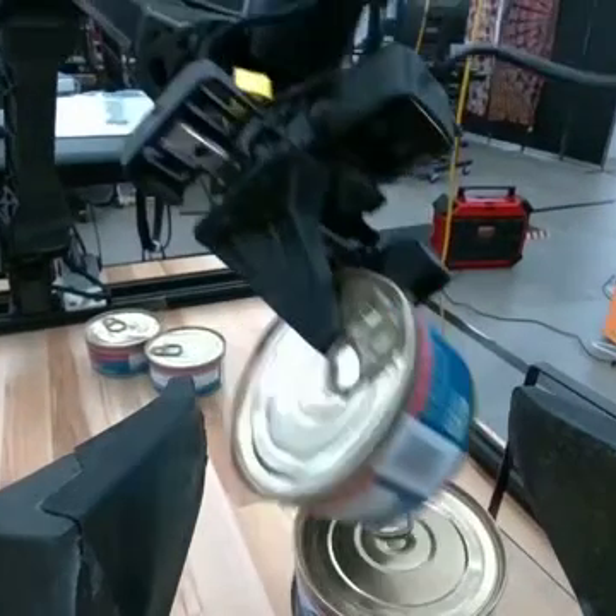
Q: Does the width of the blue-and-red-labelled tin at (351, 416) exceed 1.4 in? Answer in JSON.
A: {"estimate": true}
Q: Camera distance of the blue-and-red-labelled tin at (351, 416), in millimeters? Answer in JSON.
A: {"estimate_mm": 177}
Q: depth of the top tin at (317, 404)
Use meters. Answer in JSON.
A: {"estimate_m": 0.193}
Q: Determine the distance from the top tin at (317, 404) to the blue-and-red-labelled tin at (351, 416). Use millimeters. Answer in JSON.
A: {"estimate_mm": 19}
